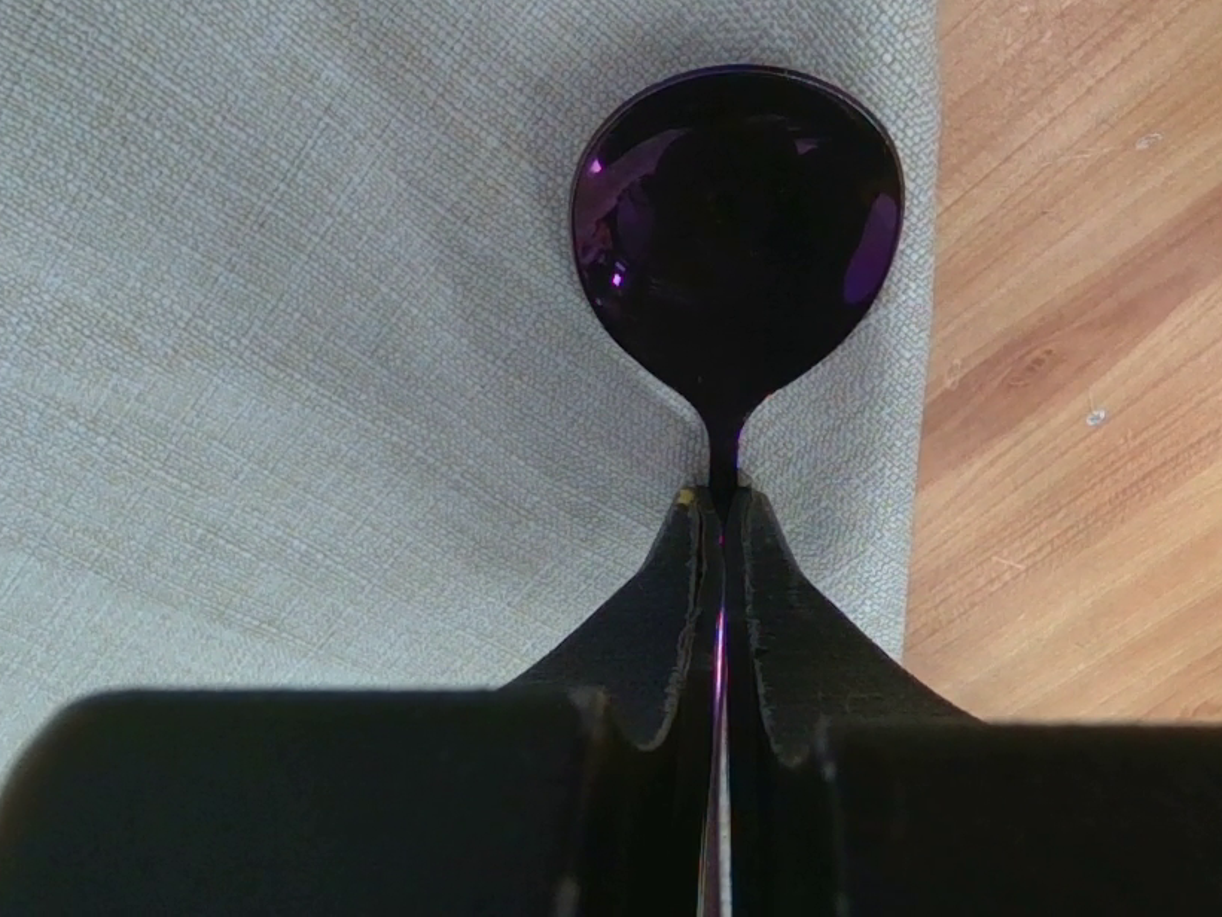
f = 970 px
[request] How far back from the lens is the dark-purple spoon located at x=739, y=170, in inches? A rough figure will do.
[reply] 5 in.
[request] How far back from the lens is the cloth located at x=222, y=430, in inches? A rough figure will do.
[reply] 5 in.
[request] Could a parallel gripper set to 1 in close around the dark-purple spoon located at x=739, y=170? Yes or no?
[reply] No.
